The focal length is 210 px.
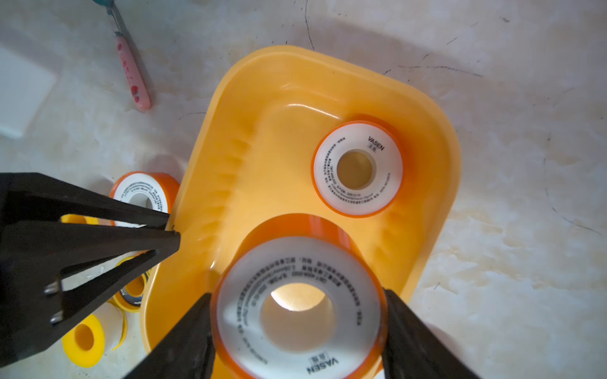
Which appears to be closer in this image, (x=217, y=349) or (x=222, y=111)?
(x=217, y=349)

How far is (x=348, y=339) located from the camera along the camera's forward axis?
74 millimetres

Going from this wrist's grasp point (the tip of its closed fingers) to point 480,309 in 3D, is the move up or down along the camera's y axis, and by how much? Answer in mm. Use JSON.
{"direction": "down", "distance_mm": 48}

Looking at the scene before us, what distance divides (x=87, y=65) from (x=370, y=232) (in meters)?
0.365

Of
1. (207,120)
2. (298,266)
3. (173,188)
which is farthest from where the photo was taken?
(173,188)

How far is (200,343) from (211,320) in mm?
11

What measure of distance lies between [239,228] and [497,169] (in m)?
0.234

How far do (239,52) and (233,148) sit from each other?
0.100 m

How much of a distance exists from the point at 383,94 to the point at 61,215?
210 millimetres

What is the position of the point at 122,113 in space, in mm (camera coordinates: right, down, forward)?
(-200, -75, 244)

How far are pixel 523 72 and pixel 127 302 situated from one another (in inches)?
16.40

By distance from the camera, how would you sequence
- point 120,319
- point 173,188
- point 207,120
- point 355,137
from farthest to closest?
point 120,319 → point 173,188 → point 355,137 → point 207,120

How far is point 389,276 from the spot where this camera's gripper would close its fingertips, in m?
0.094

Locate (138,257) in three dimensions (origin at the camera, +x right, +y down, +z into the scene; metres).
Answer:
(-0.106, 0.047, 0.143)

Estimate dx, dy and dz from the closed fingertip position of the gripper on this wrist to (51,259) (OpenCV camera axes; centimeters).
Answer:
(-11.2, -1.8, 0.1)

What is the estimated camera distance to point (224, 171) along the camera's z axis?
0.616 ft

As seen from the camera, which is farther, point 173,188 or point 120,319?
point 120,319

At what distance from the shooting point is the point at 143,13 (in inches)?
9.33

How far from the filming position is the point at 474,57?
17.8 centimetres

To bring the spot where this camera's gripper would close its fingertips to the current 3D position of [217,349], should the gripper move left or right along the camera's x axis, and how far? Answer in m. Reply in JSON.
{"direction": "left", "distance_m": 0.029}

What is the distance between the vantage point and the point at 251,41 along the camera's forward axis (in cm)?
21.4

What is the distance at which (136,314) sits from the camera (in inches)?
9.61

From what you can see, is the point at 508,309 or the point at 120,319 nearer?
the point at 508,309

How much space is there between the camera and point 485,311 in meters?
0.177

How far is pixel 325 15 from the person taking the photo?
0.201 metres

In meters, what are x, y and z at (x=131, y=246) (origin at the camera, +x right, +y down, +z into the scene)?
(-0.099, 0.036, 0.128)

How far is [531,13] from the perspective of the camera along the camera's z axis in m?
0.170
